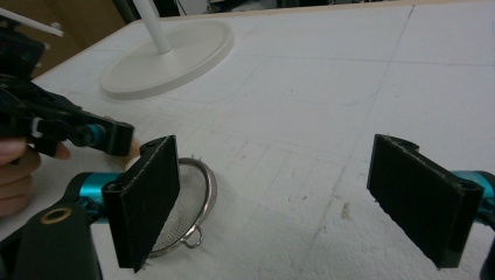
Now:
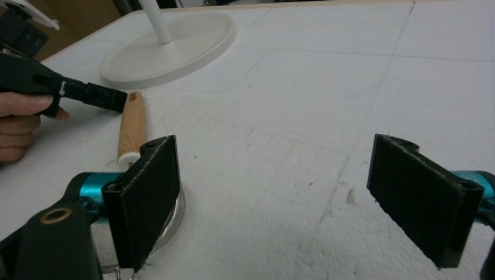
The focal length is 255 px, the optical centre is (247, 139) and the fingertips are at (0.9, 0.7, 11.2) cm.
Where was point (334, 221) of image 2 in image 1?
[328, 237]
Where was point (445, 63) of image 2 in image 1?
[445, 68]
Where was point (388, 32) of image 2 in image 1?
[386, 37]
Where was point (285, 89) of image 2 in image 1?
[281, 97]
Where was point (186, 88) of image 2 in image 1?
[183, 97]
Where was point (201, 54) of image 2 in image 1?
[198, 63]
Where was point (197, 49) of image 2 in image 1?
[195, 58]
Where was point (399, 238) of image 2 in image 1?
[396, 256]
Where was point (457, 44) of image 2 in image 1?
[457, 49]
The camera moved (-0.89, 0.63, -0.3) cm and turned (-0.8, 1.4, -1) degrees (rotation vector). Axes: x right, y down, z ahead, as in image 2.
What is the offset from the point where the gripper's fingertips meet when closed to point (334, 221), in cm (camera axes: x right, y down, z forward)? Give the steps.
Same point in image 1: (328, 237)
Lens distortion: small
With the camera's turn undone = (328, 237) rotated by (0.8, -1.4, 1) degrees = (319, 234)
Shift in x = 319 - 334 = -15 px
Pixels from centre = 319 - 247 = 72 px
Depth = (focal length · move right - pixels from centre · move ahead) / shift = (255 · (-0.89) - 72 · (-0.3)) / (-15) = (-226.95 - (-21.6)) / (-15) = -205.35 / (-15) = 13.7 cm
Right of the camera = (x - centre x) · depth / focal length = (334 - 247) · 13.7 / 255 = 4.7 cm
Down from the camera = (y - centre y) · depth / focal length = (221 - 139) · 13.7 / 255 = 4.4 cm
Offset = (right, down, depth) - fingertips = (4.7, 4.4, 13.7) - (0.9, 0.7, 11.2) = (3.8, 3.7, 2.5) cm
Between the fingers? no
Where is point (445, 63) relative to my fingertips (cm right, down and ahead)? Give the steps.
Same point in image 1: (445, 68)
Lens distortion: small
With the camera's turn undone = (445, 68) rotated by (0.8, -1.4, 1) degrees = (437, 69)
Shift in x = 437 - 445 = -8 px, too small to triangulate
Estimated depth ≈ 21.4 cm
Right of the camera ≈ 16.8 cm
Down from the camera ≈ -6.5 cm
Offset = (right, down, depth) - fingertips = (16.8, -6.5, 21.4) - (0.9, 0.7, 11.2) = (15.9, -7.2, 10.2) cm
Between the fingers? no
